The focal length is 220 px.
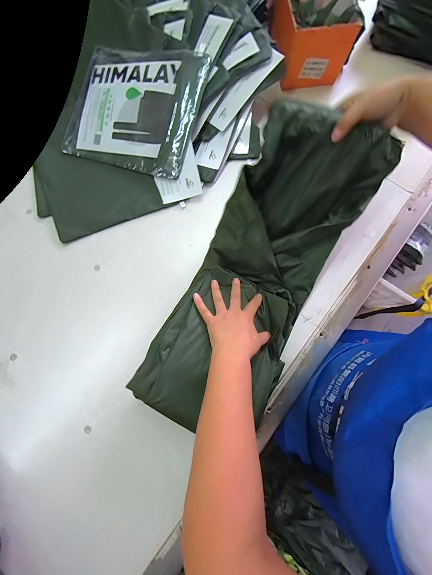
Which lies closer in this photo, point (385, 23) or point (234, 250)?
point (234, 250)

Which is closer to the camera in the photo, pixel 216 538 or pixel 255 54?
pixel 216 538

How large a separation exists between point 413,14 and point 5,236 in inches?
45.51

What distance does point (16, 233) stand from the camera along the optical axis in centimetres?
51.0

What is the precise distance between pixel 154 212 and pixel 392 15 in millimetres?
799

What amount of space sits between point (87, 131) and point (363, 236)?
2.320ft

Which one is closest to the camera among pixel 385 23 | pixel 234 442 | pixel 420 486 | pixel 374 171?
pixel 420 486

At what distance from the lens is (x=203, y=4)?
479 millimetres

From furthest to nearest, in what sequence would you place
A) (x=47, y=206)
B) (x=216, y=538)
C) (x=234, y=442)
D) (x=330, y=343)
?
(x=47, y=206)
(x=330, y=343)
(x=234, y=442)
(x=216, y=538)

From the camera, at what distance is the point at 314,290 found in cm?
47.0

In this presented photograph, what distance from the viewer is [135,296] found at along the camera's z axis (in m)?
0.48

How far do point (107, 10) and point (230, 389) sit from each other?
87.2 centimetres

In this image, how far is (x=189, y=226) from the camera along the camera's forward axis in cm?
50.4

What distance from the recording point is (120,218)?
0.50 meters

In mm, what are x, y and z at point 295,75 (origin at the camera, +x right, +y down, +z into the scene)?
(201, -537, 549)

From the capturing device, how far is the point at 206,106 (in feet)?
1.60

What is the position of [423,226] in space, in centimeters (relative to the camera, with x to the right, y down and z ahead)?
(115.2, -34.2, 120.4)

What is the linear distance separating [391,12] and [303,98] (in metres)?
0.29

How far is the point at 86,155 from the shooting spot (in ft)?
1.75

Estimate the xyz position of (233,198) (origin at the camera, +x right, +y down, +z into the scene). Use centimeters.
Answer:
(3.4, -16.8, 41.0)

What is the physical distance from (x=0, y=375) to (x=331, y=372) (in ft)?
2.15

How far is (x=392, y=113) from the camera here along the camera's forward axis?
31.3cm

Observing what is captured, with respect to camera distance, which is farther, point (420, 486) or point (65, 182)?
point (65, 182)
